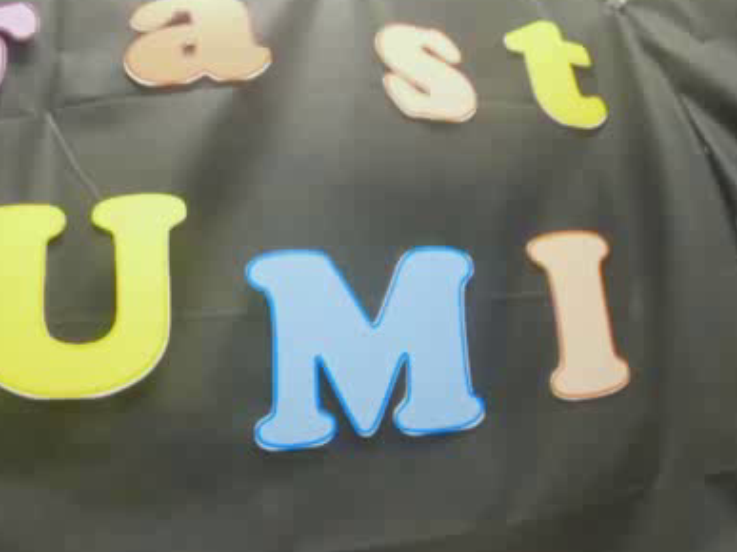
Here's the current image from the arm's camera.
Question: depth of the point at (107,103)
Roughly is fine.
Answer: About 37 inches

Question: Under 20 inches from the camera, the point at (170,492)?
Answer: No

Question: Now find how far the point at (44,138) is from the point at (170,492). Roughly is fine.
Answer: About 27 inches

